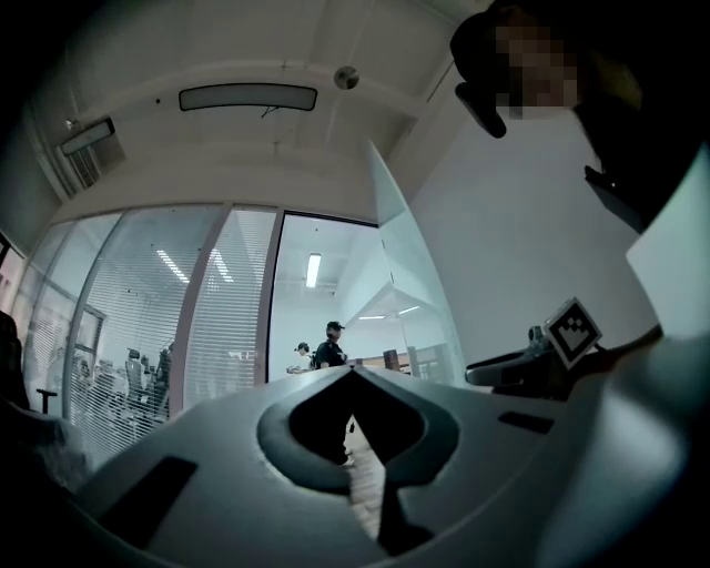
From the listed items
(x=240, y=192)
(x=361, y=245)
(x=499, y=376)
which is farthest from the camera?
(x=361, y=245)

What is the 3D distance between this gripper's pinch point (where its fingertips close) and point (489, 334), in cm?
104.3

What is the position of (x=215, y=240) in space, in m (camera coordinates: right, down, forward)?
(-0.928, -0.288, 0.908)

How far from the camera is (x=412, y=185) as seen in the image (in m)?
1.717

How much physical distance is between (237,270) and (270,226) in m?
0.406

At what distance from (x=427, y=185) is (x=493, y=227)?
76.4 cm

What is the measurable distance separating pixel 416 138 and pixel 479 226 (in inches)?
61.57

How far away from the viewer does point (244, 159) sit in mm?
1378

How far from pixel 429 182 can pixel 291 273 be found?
3.576m

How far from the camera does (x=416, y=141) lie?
1.571 metres

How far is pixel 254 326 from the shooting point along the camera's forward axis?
79.0 cm

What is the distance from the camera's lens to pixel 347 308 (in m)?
3.948

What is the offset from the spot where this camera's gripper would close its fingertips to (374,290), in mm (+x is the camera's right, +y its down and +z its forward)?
(308, 60, 2609)

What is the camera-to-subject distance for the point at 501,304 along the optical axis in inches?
28.30

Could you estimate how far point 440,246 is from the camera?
117.4cm

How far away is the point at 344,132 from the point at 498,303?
8.093 feet

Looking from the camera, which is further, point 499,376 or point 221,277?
point 221,277

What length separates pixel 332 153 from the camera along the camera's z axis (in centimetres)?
196.8

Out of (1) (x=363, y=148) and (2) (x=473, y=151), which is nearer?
(2) (x=473, y=151)

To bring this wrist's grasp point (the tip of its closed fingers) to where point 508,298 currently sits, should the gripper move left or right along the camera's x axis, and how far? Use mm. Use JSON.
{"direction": "right", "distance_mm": 785}

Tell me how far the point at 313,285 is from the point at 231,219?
259.7cm

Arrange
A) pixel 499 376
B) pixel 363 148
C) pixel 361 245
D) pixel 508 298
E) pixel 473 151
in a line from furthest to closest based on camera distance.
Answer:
pixel 361 245
pixel 363 148
pixel 473 151
pixel 508 298
pixel 499 376

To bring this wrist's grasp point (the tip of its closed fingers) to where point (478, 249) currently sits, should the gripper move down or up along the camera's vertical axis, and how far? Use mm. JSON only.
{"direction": "up", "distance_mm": 261}

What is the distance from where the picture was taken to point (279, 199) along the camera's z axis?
1244 millimetres

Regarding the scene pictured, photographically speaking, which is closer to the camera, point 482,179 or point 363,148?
point 482,179

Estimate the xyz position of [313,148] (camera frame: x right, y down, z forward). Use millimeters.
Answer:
(-557, -1811, 1845)

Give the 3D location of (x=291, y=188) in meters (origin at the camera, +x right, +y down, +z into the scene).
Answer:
(-0.583, -0.872, 1.354)
